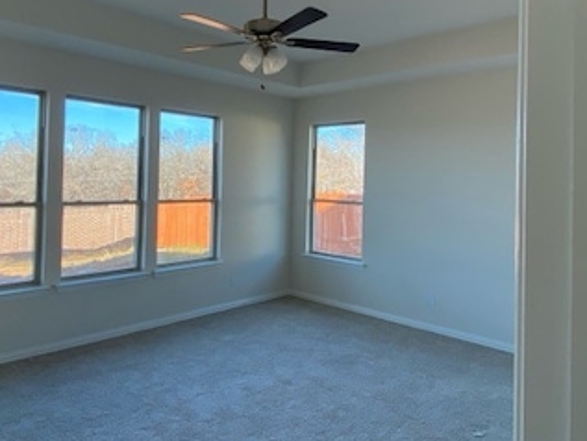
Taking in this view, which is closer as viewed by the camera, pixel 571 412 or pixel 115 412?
pixel 571 412

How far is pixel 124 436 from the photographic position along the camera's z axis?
3064mm

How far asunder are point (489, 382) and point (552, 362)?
398cm

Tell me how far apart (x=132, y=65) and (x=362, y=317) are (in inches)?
144

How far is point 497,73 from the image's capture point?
15.5 ft

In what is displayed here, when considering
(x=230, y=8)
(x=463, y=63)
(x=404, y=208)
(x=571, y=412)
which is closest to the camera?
(x=571, y=412)

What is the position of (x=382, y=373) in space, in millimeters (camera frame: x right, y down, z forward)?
(693, 1196, 4221)

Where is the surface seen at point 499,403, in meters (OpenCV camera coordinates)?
(1.42, 1.25, 3.76)

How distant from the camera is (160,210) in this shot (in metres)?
5.19

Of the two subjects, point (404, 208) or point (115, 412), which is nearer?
point (115, 412)

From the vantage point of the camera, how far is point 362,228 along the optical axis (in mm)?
5964

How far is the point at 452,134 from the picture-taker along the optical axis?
5102 mm

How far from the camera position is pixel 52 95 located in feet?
13.6

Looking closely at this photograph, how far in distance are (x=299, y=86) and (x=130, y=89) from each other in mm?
1946

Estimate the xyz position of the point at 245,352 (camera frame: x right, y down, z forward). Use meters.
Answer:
(-0.45, 1.14, 4.55)

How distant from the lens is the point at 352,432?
3253mm

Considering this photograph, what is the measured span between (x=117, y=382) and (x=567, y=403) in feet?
12.5

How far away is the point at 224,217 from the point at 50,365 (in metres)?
2.42

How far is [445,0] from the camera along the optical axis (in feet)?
12.3

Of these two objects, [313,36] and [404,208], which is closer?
[313,36]

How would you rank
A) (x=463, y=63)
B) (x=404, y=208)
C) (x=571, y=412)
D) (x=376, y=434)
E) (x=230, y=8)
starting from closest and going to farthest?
(x=571, y=412), (x=376, y=434), (x=230, y=8), (x=463, y=63), (x=404, y=208)

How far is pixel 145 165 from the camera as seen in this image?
498cm

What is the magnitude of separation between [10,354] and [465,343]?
4.08 m
